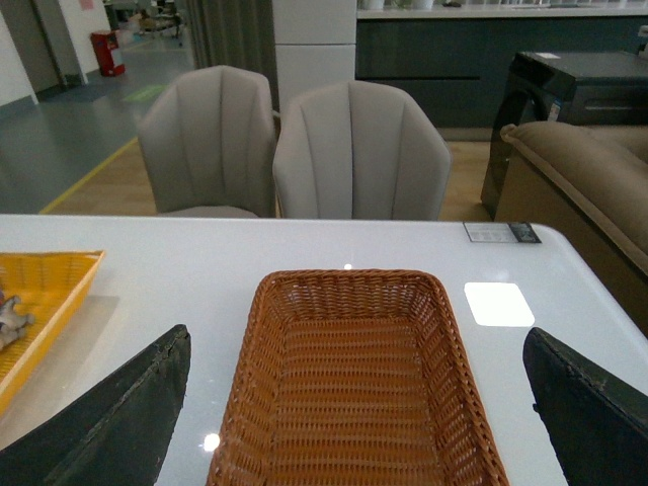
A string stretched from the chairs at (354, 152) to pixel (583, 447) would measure 106.5cm.
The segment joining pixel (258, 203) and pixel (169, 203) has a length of 34.0cm.
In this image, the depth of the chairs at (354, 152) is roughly 110.1cm.
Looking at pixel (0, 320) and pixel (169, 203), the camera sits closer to pixel (0, 320).
